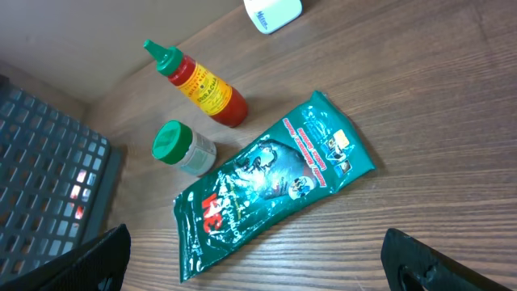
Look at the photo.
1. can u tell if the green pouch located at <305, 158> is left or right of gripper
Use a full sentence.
Compared with the jaws, the green pouch located at <305, 158> is off to the right.
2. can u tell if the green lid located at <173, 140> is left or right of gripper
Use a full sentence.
Compared with the jaws, the green lid located at <173, 140> is off to the left.
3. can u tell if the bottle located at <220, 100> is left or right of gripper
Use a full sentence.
Compared with the jaws, the bottle located at <220, 100> is off to the left.
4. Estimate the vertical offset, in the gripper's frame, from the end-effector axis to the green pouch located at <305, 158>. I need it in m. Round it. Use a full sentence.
In the gripper frame, the vertical correction needed to align with the green pouch located at <305, 158> is 0.08 m down.
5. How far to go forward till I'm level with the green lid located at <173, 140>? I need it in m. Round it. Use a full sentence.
The approach depth from the fingertips to the green lid located at <173, 140> is about 0.28 m.
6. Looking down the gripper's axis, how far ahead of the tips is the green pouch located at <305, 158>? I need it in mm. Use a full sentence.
To be level with the green pouch located at <305, 158>, the gripper must still advance 213 mm.
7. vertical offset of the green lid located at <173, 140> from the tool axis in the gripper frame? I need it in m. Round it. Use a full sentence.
The TCP, moving up or down in the gripper's own frame to center on the green lid located at <173, 140>, needs to go 0.08 m down.
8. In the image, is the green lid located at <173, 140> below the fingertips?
No.
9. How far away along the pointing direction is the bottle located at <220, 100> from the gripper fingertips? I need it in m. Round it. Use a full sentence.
Looking down the gripper's axis, the fingertips are behind the bottle located at <220, 100> by 0.31 m.
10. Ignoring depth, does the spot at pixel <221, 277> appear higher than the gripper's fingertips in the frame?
No.
